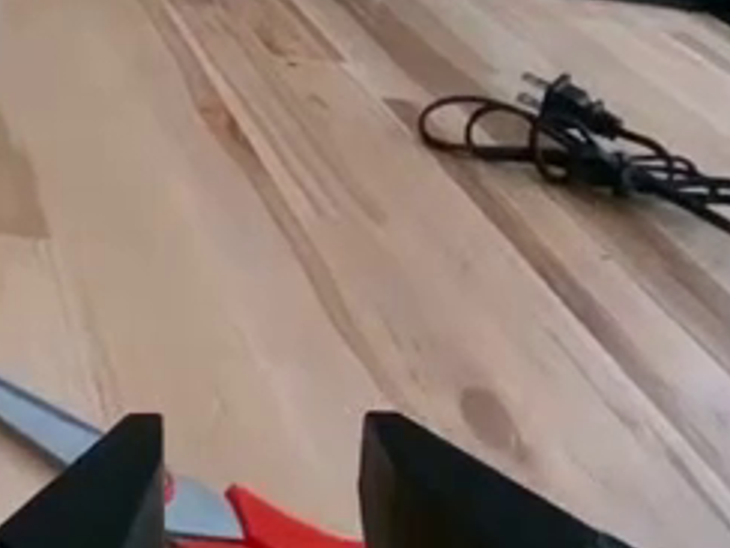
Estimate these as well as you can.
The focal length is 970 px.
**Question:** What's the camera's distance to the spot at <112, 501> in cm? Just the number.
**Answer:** 7.7

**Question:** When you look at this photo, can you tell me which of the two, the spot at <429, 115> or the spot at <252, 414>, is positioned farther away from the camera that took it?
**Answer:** spot at <429, 115>

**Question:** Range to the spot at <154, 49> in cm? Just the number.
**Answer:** 45.0

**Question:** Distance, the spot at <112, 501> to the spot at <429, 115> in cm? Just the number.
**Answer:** 41.7

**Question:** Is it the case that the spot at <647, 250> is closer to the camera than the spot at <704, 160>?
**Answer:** Yep

